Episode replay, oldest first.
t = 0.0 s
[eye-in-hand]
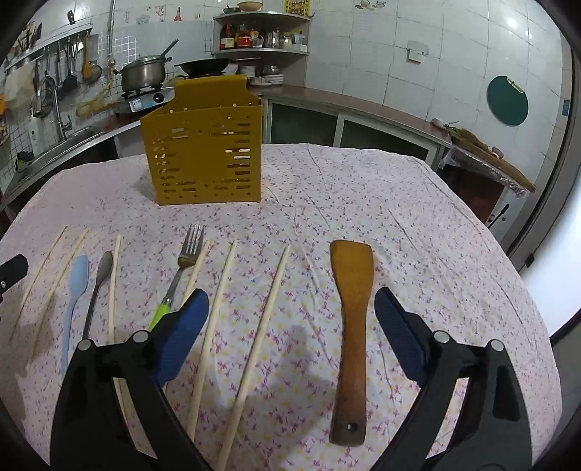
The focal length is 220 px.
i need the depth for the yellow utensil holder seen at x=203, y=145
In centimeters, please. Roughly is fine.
24
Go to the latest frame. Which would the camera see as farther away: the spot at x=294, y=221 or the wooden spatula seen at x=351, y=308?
spot at x=294, y=221
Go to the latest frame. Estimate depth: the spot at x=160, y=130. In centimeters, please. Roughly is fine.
21
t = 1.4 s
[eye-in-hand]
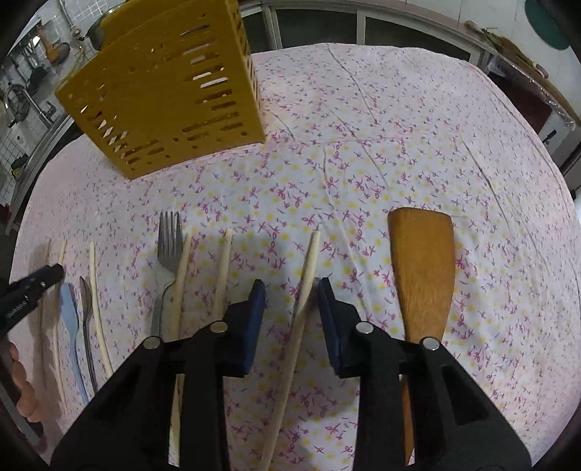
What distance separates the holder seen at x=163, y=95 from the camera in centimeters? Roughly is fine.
12
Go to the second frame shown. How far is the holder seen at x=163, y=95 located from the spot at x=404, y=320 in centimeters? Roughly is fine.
21
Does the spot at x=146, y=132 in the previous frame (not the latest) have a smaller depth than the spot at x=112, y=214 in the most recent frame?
No.
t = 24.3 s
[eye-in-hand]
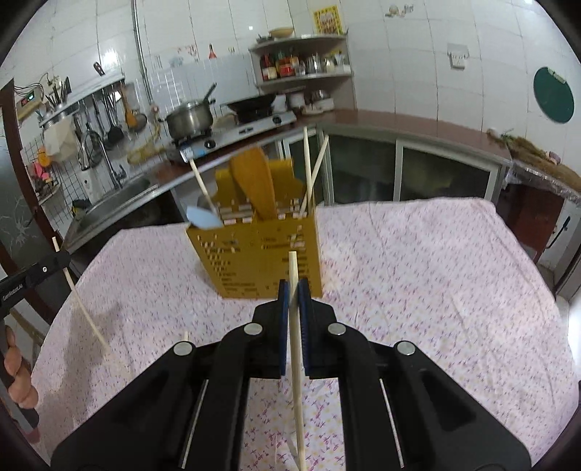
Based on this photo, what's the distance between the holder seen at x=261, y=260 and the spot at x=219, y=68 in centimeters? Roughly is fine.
159
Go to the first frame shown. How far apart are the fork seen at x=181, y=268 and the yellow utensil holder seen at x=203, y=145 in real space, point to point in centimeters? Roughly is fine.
14
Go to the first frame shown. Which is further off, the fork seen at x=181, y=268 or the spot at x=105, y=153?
spot at x=105, y=153
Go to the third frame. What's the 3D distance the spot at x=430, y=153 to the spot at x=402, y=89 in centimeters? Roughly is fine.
71
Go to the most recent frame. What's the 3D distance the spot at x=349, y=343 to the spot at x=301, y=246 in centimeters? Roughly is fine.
18
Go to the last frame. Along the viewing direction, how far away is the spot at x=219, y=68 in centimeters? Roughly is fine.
121
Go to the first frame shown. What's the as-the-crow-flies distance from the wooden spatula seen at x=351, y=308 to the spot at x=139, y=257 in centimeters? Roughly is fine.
23
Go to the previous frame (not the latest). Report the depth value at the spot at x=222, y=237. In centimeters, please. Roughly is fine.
14
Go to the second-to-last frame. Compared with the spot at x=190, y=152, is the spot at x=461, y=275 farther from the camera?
No.
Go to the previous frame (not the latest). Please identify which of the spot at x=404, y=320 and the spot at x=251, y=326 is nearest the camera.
spot at x=251, y=326
